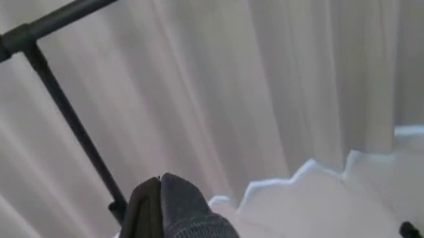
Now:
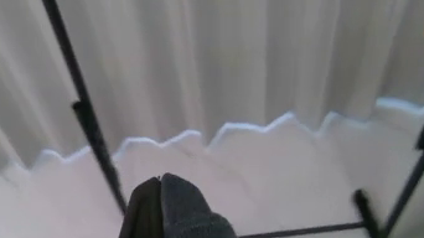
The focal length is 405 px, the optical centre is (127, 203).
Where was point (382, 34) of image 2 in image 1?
[381, 71]
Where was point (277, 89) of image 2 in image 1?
[293, 141]
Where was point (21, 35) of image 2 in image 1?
[43, 144]
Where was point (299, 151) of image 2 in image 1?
[331, 195]
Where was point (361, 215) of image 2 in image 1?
out of view
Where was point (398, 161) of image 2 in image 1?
out of view
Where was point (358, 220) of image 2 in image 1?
out of view
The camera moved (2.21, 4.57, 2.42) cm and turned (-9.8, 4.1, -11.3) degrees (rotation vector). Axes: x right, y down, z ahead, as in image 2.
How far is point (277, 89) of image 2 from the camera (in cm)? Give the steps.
Match in image 1: (293, 141)
Lens distortion: small
Without the rotation = (293, 141) rotated by (9.8, -4.1, 11.3) degrees = (281, 103)
Parallax in y = 103 - 89 = 14 px
Pixels from centre = 103 - 203 = -100 px
Depth = (focal length · move down - pixels from centre · move ahead) / parallax = (405 · 4.57 - (-100) · 2.42) / 14 = (1850.85 - (-242)) / 14 = 2092.85 / 14 = 149.5 cm
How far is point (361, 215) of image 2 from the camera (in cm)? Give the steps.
Match in image 1: out of view, so can't triangulate
Estimated depth ≈ 129.0 cm
